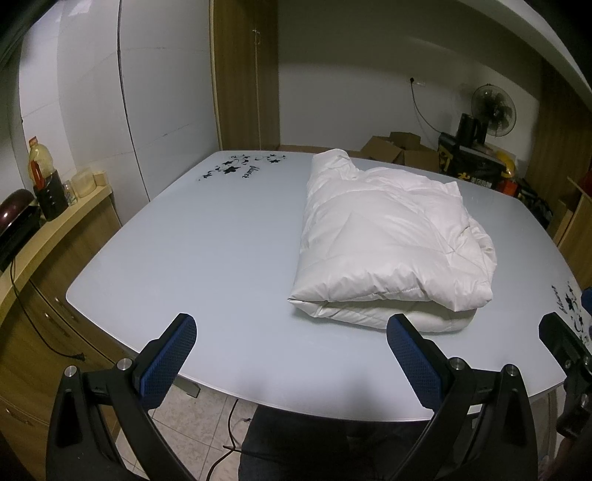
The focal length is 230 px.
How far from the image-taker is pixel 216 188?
0.639 metres

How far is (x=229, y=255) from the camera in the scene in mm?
432

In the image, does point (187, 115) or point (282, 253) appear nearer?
point (282, 253)

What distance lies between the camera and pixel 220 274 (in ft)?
1.292

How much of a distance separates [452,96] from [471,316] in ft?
6.790

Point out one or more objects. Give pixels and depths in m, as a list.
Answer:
- table (192, 259): 0.422 m
- folded white jacket (389, 237): 0.298 m

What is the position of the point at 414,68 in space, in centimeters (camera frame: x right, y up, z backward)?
(99.9, 146.6, -123.4)

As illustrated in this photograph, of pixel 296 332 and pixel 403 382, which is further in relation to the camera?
pixel 296 332

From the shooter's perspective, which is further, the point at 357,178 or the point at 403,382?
the point at 357,178

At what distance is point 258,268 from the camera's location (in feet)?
1.334

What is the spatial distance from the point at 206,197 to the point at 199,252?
230 mm

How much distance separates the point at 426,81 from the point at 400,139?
0.643 m

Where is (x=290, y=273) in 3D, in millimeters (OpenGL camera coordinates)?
(-4, -46, -397)

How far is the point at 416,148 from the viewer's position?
4.844ft

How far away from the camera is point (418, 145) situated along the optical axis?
1.489m

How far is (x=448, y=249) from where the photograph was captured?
0.912 ft

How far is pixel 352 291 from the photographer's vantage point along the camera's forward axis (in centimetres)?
28.5

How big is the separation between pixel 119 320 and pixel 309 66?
6.637 ft
